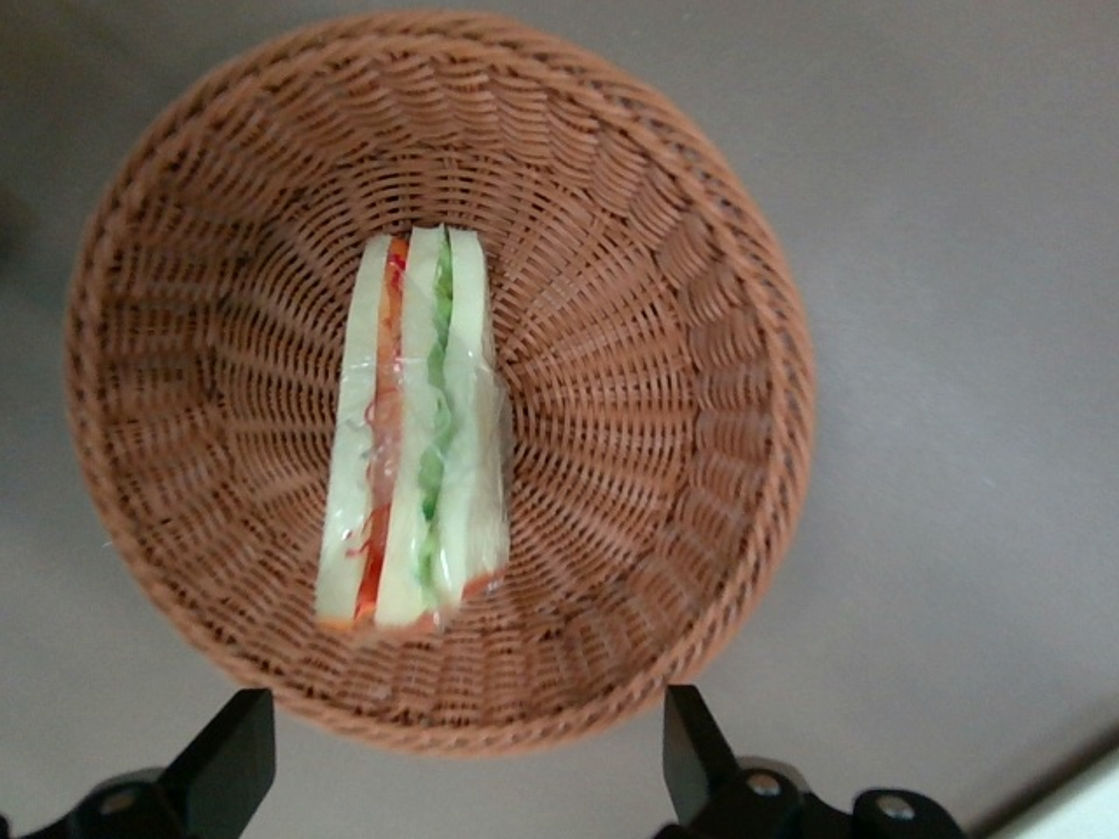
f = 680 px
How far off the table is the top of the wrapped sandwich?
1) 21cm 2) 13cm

2) 13cm

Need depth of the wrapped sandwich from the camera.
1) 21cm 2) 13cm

1) 21cm

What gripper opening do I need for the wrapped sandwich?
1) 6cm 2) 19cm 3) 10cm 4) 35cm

1) 6cm

